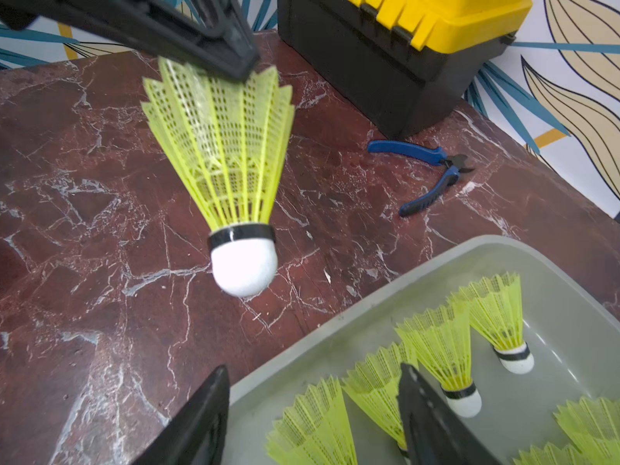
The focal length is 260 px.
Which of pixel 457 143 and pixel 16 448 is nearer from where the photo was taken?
pixel 16 448

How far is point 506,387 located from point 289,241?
0.24 m

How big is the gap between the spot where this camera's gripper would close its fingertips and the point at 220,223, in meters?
0.07

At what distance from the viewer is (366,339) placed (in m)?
0.24

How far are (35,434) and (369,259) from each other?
0.30 meters

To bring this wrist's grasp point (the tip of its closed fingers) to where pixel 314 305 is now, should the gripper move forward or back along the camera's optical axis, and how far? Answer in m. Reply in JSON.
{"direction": "forward", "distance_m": 0.161}

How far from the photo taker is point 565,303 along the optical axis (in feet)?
0.77

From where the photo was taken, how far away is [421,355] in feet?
0.70

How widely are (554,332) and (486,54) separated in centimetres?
31.3

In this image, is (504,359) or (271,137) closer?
(271,137)

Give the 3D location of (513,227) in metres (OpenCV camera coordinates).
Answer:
(0.265, -0.006, 0.337)

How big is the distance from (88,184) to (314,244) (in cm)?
26.1

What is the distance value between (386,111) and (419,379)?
0.36m

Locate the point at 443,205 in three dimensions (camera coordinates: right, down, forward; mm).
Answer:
(176, -33, 342)

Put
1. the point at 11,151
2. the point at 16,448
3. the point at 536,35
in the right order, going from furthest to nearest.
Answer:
the point at 536,35 > the point at 11,151 > the point at 16,448

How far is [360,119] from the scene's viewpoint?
411mm

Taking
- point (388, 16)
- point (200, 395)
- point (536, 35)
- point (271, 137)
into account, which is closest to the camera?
point (200, 395)

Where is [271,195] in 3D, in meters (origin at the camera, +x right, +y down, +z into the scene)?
(-0.016, -0.014, 0.106)

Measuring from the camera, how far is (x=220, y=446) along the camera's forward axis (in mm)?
86

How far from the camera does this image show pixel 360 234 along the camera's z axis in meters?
0.30

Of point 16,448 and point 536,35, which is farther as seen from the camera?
point 536,35

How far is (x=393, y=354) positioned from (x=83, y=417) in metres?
0.24

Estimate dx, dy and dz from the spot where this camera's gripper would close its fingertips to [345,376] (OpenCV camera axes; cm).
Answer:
(2.9, 6.5, 12.9)

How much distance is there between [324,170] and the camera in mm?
348

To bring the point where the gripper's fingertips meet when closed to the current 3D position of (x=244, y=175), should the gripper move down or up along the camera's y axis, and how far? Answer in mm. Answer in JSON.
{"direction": "up", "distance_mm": 70}

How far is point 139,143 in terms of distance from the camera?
1.088 ft

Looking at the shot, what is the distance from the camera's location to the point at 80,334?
8.75 inches
